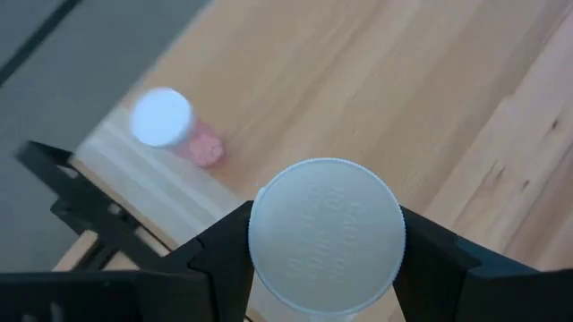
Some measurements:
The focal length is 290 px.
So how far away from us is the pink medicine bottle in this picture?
Around 5 inches.

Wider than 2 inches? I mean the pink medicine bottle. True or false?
False.

